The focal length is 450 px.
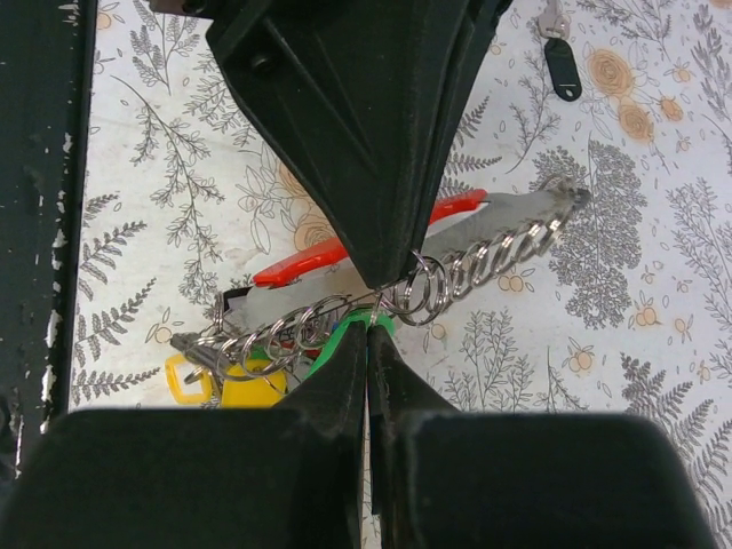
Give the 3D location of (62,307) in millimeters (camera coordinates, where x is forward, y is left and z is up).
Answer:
(201, 140, -12)

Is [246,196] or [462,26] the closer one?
[462,26]

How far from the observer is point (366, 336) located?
13.1 cm

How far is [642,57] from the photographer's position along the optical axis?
333mm

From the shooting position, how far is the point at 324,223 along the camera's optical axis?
0.24 metres

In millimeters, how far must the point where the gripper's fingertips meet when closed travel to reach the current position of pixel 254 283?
88

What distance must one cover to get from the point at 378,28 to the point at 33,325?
0.635 ft

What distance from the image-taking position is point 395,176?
0.390 feet

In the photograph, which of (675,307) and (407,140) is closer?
(407,140)

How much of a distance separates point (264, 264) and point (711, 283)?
0.964 ft

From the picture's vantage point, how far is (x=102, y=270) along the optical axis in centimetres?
20.9

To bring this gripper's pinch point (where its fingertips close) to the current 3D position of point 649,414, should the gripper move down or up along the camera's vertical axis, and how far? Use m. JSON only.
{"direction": "down", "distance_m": 0.062}

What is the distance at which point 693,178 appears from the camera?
1.042ft

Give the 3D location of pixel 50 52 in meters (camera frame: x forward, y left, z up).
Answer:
(0.225, 0.162, 0.116)

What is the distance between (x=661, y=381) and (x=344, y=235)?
0.24 meters

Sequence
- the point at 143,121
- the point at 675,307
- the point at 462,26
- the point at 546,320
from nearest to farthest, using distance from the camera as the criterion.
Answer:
1. the point at 462,26
2. the point at 143,121
3. the point at 546,320
4. the point at 675,307

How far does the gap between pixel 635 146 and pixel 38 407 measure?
37.9 cm

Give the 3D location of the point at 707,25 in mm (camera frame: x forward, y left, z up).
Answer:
(360, -274, 206)

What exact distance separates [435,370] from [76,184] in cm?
20.2

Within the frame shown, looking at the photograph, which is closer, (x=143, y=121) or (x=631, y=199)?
(x=143, y=121)

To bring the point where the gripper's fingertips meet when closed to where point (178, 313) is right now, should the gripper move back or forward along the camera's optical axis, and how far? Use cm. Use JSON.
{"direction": "forward", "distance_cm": 6.4}

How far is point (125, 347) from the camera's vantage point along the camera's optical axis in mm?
204

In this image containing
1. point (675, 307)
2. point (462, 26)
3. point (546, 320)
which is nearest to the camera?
point (462, 26)

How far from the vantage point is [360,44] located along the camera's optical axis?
10.8cm

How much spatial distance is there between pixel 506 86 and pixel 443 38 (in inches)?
8.58

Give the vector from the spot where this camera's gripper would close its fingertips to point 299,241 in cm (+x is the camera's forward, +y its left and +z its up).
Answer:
(8.5, 3.6, 3.8)

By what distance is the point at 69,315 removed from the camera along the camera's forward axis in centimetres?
20.2
